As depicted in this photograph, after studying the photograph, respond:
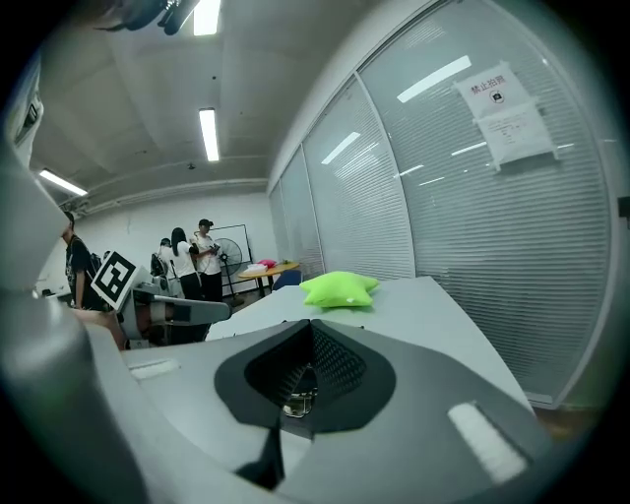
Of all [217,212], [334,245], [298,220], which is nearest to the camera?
[334,245]

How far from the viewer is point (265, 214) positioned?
3613 mm

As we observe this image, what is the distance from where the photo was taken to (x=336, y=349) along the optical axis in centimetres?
6.9

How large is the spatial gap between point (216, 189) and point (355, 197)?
351.1 cm

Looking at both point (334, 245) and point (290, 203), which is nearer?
point (334, 245)

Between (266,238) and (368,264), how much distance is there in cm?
297.2

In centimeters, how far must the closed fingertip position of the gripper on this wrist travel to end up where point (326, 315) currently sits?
52.0

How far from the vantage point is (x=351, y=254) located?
4.314ft

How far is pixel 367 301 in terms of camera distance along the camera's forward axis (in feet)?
1.70

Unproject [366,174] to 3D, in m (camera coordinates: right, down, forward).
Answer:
(0.386, -0.548, 1.003)

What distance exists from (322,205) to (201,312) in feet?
5.13

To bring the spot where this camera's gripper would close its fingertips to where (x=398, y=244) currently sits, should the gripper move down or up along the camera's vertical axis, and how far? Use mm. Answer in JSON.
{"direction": "up", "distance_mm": 80}

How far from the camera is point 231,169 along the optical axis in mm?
3043

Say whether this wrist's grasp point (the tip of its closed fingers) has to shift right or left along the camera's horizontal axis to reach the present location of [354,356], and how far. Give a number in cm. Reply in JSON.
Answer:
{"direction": "right", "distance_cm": 2.5}

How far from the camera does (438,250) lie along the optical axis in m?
0.68

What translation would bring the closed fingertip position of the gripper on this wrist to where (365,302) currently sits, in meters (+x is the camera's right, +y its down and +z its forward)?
(0.198, 0.148, 0.414)

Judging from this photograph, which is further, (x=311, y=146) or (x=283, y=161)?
(x=283, y=161)

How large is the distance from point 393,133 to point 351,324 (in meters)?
1.08

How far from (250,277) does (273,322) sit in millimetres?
1475

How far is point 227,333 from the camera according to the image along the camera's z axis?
0.50m

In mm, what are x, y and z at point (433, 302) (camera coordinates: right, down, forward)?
(455, 206, 462)

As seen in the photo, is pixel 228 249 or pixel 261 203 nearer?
pixel 228 249

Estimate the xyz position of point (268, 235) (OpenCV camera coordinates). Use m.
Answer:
(-1.157, -0.326, 3.636)

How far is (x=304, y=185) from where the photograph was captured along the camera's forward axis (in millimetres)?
1867

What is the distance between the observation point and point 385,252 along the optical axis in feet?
3.27

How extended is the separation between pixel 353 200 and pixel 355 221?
18.0 cm

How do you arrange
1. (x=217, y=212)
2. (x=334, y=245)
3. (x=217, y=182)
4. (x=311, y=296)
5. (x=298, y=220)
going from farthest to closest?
(x=217, y=212), (x=217, y=182), (x=298, y=220), (x=334, y=245), (x=311, y=296)
